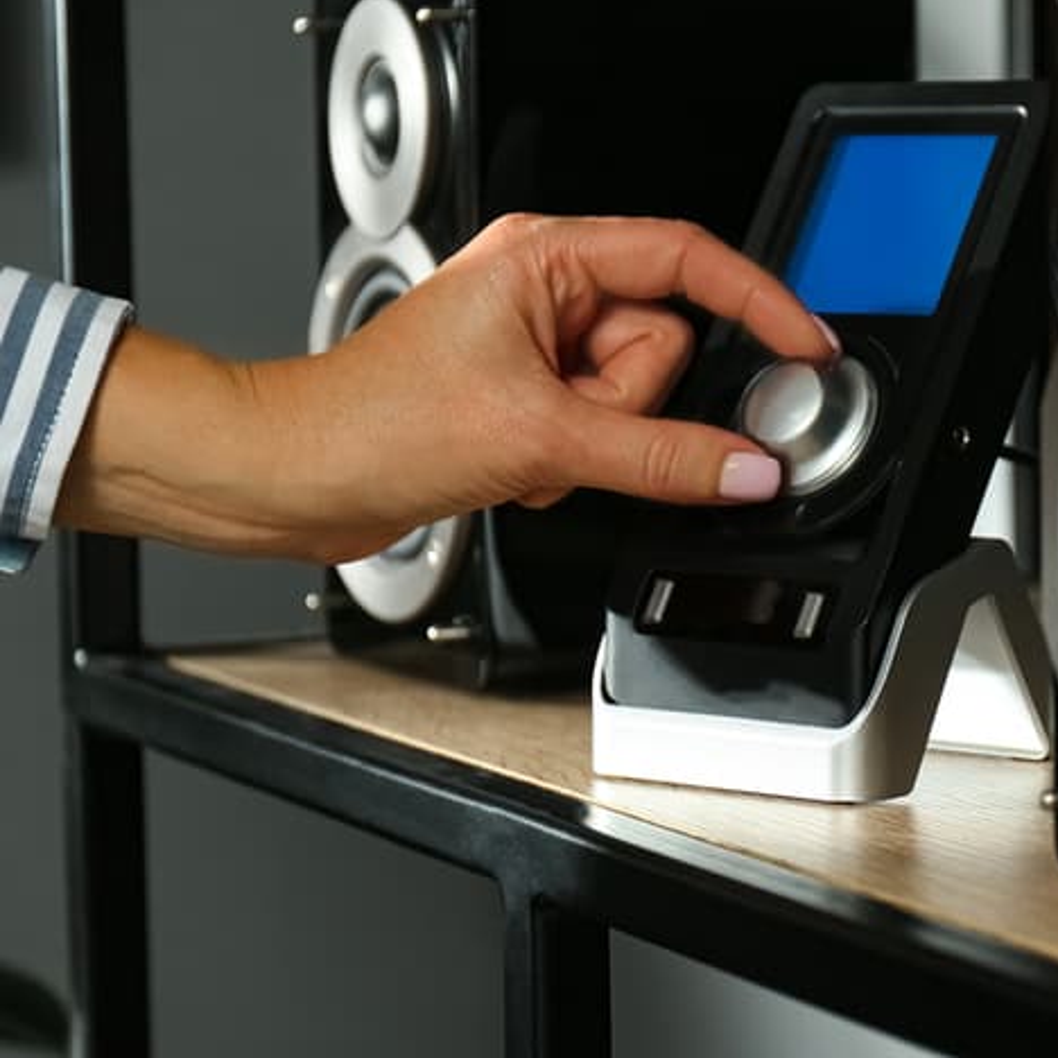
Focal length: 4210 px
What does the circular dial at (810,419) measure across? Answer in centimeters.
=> 3.7 centimeters
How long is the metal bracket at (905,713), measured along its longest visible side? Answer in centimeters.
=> 12.4 centimeters
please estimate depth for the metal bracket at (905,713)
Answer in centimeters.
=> 110.9 centimeters
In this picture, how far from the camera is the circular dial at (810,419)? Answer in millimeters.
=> 1133 millimeters
